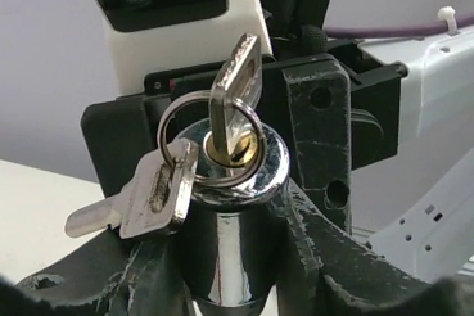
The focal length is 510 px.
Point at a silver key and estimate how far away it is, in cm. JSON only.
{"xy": [238, 80], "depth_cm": 10.1}
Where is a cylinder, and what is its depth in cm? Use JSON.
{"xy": [229, 240], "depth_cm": 10.5}
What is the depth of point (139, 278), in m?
0.076
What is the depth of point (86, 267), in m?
0.081
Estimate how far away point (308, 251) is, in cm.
8.9
